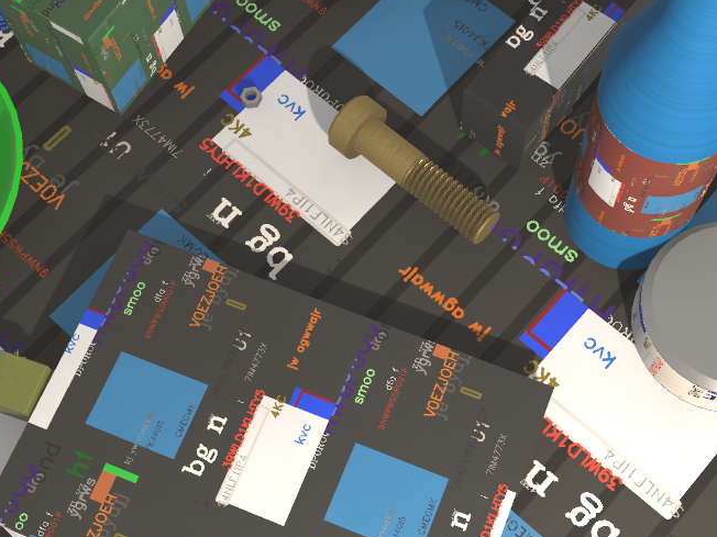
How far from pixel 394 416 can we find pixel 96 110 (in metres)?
0.23

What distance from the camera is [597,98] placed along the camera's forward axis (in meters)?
0.49

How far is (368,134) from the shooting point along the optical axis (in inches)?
23.08

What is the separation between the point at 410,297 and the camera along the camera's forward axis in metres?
0.58

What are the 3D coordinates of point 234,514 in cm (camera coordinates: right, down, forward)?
(-5.4, 10.8, 52.4)

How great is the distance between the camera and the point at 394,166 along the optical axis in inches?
22.90

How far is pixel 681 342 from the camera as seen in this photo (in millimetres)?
529

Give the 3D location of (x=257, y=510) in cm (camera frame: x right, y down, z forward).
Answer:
(-4.4, 10.6, 52.4)

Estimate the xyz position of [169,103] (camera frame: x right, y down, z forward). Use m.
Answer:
(-0.099, -0.087, 0.626)

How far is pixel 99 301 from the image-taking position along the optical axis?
1.851ft

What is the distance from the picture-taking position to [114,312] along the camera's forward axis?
22.12 inches

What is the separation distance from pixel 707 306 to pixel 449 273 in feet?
0.41

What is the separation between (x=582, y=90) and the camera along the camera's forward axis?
611 mm

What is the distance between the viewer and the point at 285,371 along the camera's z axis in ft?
1.80

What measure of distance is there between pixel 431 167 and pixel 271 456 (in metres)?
0.16

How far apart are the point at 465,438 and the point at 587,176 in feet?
0.42
